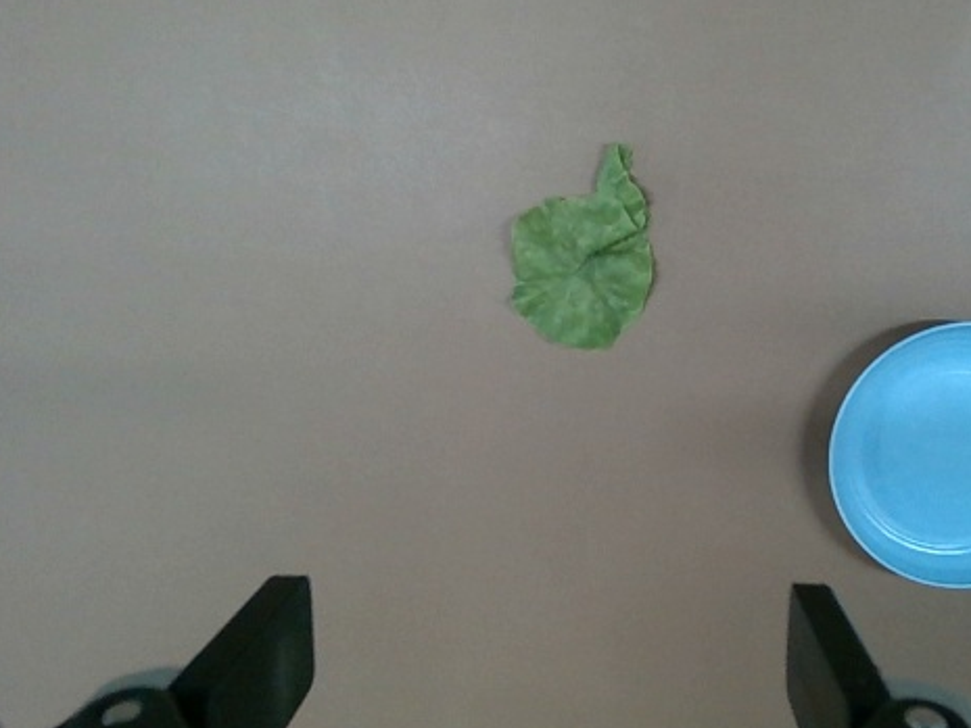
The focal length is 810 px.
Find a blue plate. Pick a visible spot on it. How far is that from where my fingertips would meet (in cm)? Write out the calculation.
Where the fingertips would meet: at (550, 623), depth ≈ 16.4 cm
Blue plate: at (967, 434), depth ≈ 59.1 cm
Forward = object depth − fingertip depth = 59.1 − 16.4 = 42.7 cm
Right of the fingertips ≈ 27.9 cm
Down from the fingertips ≈ 2.4 cm
Straight-line distance = √(forward² + right² + down²) = √(42.7² + 27.9² + 2.4²) = 51.1 cm
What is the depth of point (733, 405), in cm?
60.2
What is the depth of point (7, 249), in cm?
60.5
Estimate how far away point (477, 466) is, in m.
0.614
